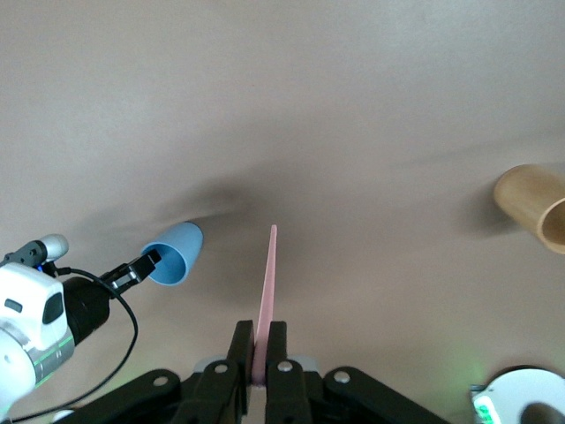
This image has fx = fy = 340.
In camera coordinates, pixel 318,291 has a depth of 63.5 cm.
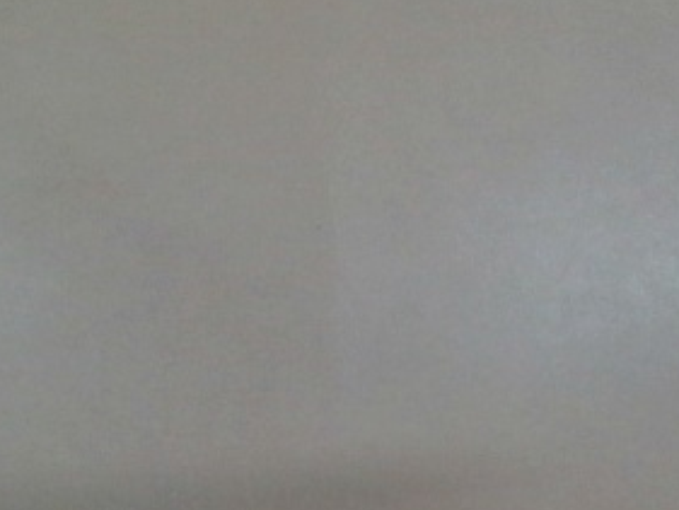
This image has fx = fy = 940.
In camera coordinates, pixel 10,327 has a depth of 65.6 cm.
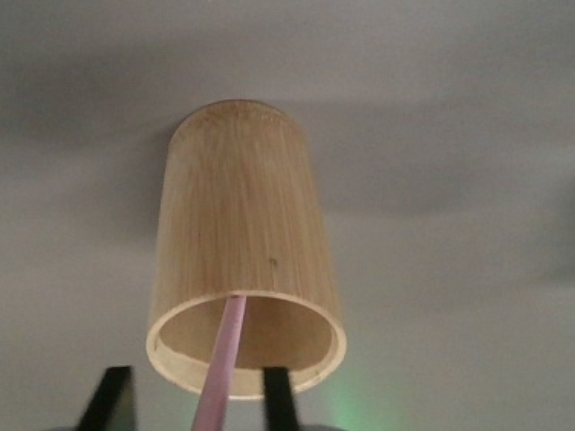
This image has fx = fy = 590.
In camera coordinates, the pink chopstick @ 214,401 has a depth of 18.0 cm.
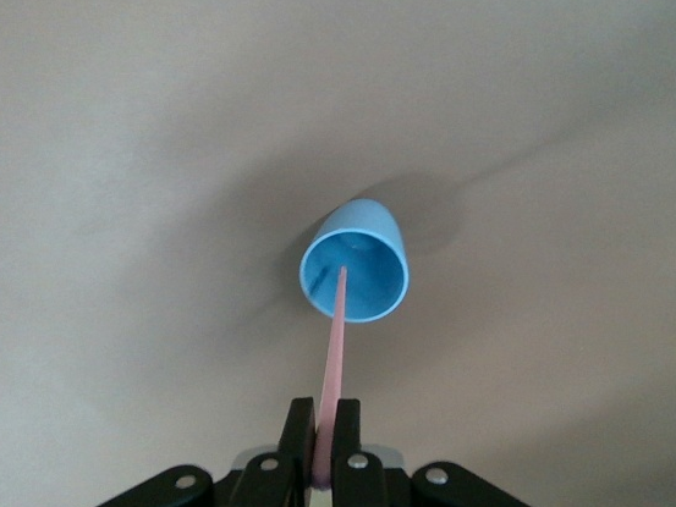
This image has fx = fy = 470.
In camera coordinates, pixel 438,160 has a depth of 40.1 cm.
